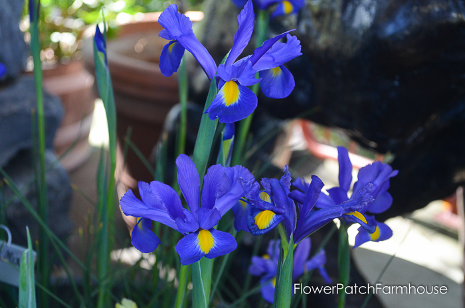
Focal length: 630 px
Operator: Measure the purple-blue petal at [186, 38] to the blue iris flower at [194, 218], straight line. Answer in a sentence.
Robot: From the purple-blue petal at [186, 38] to the blue iris flower at [194, 218] it is 128 mm.
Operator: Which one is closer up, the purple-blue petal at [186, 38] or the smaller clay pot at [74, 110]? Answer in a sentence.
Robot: Weighing the purple-blue petal at [186, 38] against the smaller clay pot at [74, 110] for camera distance, the nearer is the purple-blue petal.
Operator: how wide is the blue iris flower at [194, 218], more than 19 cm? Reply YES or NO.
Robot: NO
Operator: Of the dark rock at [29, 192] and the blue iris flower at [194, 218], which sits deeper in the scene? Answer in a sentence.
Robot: Of the dark rock at [29, 192] and the blue iris flower at [194, 218], the one with the larger depth is the dark rock.
